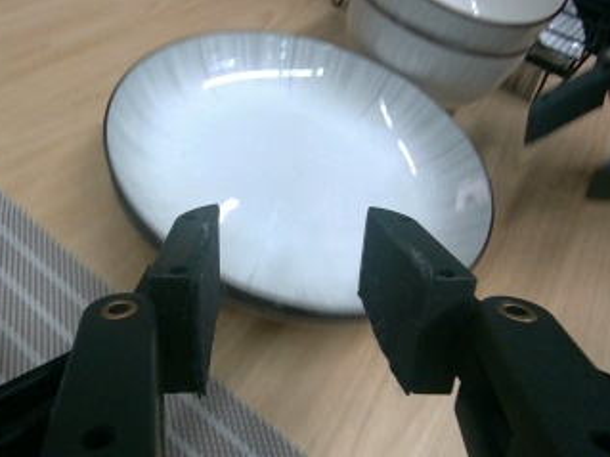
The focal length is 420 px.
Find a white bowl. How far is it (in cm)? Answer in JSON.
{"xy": [457, 75], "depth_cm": 23.4}
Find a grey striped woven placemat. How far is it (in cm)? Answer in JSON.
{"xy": [20, 283], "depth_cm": 16.9}
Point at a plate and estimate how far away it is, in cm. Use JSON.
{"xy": [266, 127], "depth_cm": 23.2}
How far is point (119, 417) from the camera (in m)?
0.048
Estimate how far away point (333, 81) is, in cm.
24.9
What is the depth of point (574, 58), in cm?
30.0
